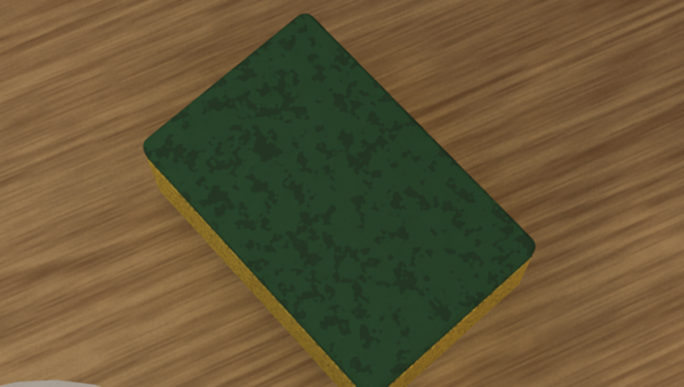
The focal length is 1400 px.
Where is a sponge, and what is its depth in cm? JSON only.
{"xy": [338, 209], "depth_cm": 36.3}
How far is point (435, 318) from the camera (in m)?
0.353
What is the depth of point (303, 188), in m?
0.364
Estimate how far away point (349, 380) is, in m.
0.356
